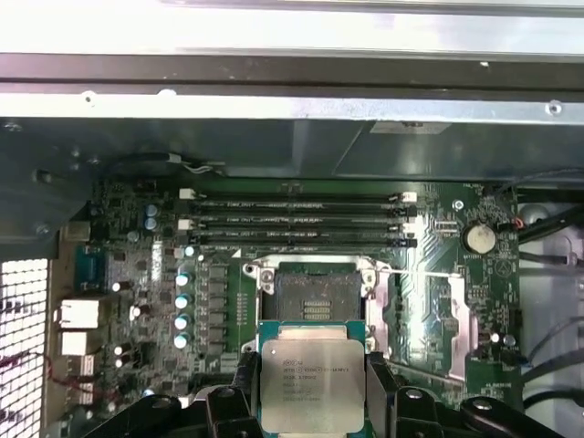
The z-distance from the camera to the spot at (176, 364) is 248 mm.
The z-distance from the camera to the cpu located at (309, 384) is 150 mm.
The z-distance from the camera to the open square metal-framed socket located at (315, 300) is 249 mm.
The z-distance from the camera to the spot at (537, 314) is 267 mm.
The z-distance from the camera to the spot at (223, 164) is 222 mm.
